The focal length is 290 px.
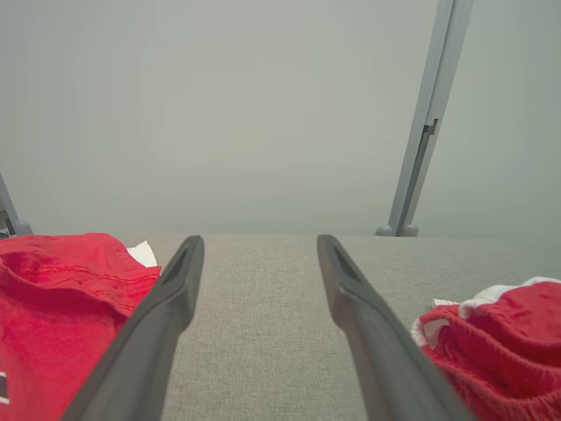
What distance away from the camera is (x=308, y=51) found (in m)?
0.585

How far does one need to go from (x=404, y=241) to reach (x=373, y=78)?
1.188 feet

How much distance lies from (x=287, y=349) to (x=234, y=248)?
18.9 cm

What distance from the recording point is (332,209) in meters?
0.735

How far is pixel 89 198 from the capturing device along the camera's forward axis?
69.3 centimetres

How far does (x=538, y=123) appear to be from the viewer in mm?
660

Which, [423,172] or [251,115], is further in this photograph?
[423,172]

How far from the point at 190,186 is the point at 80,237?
0.381 m

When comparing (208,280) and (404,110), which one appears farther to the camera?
(404,110)

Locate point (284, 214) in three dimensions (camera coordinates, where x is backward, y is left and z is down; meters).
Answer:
(-0.736, -0.011, 0.011)

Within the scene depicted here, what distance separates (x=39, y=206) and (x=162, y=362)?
873mm

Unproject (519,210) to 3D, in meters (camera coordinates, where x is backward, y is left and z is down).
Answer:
(-0.755, -0.620, -0.001)

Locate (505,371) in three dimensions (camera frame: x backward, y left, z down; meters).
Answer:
(-0.170, -0.137, 0.098)

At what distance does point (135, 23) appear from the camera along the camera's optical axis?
1.792ft

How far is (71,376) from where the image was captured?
176 millimetres

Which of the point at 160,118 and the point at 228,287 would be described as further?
the point at 160,118

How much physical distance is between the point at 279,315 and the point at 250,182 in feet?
1.506

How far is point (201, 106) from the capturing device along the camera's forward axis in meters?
0.618

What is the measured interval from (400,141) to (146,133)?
0.572 m

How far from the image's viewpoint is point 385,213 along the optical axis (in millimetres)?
748

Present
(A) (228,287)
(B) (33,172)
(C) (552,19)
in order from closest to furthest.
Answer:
(A) (228,287), (C) (552,19), (B) (33,172)

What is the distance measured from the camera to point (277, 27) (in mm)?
565

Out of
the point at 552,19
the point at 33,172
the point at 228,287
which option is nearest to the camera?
the point at 228,287
